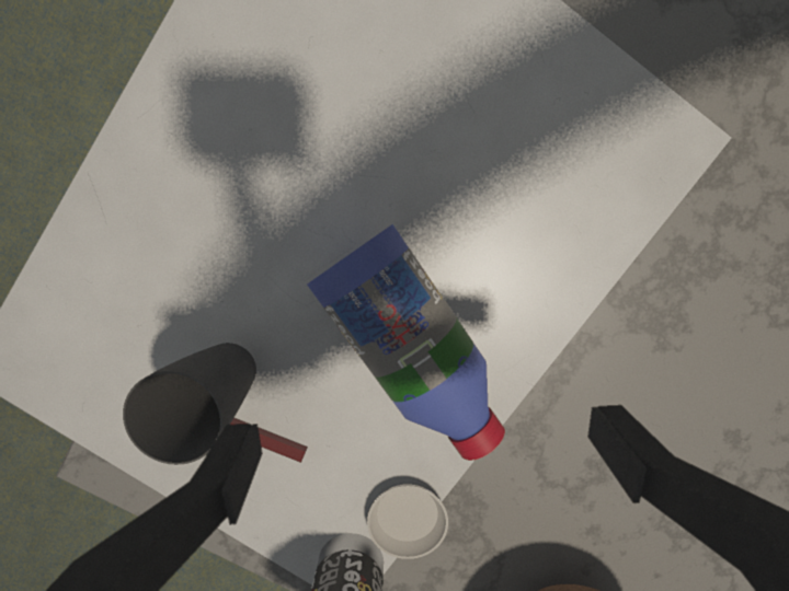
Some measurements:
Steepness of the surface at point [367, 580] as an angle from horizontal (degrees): 90
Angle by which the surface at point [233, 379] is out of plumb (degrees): 5
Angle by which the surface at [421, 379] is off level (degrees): 7
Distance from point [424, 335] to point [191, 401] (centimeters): 14.4
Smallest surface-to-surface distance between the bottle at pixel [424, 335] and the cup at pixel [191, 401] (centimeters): 5.8
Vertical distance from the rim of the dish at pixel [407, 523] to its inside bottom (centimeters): 0.9
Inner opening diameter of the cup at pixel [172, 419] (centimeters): 4.4
